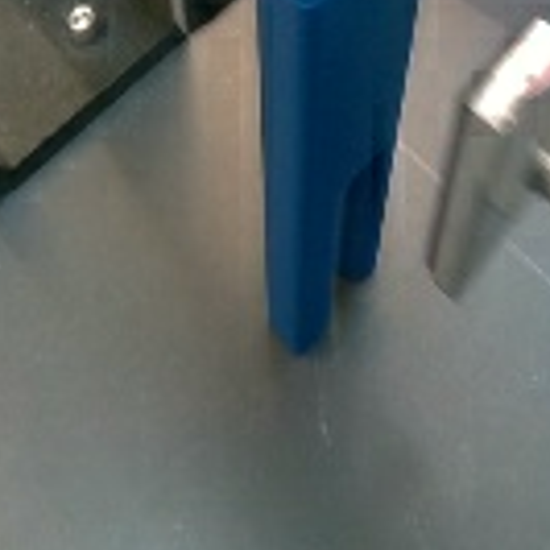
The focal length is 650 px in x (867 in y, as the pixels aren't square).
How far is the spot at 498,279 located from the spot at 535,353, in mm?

About 21 millimeters.

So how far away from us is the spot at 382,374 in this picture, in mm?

About 189 millimeters from the camera.

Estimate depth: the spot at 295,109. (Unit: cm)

Close to 12.4 centimeters.

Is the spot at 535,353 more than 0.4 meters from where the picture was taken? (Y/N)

N

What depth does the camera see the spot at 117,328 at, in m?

0.197 meters or so.

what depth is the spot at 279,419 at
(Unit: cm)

18.4 centimeters.

